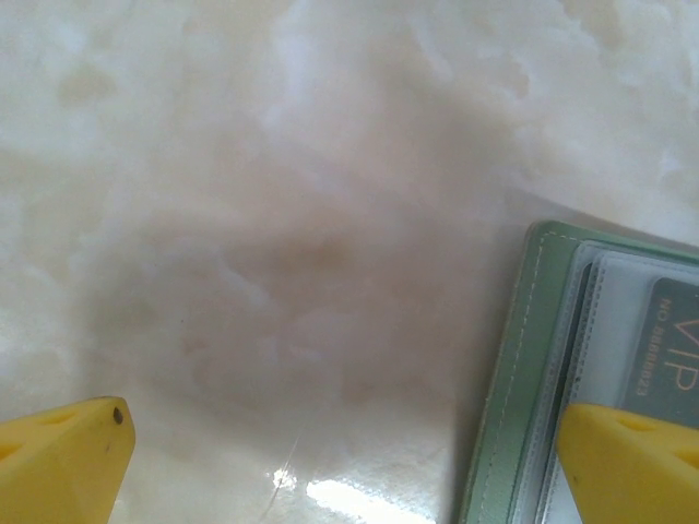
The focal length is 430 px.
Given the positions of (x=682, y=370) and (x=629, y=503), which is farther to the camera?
(x=682, y=370)

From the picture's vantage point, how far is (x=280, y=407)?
0.109 m

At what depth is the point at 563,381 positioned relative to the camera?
106 millimetres

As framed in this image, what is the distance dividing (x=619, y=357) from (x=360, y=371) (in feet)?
0.212

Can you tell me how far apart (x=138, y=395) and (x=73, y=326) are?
2.3cm

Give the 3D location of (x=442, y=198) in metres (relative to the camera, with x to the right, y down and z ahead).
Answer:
(0.026, -0.018, 0.112)

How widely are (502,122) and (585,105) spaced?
24 millimetres

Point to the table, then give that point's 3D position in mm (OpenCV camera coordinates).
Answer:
(274, 218), at (-17, -12, 108)

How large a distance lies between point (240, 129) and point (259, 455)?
0.083 metres

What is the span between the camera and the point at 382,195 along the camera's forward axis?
110 millimetres

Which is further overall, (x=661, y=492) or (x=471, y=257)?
(x=471, y=257)

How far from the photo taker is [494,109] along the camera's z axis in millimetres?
112

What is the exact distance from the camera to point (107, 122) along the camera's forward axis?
10.4 centimetres

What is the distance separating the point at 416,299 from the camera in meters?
0.112

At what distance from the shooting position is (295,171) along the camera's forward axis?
4.27 inches

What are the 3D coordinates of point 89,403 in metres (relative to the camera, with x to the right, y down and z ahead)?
(-0.051, 0.028, 0.086)

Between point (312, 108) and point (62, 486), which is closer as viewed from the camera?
point (62, 486)

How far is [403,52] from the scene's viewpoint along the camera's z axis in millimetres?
110
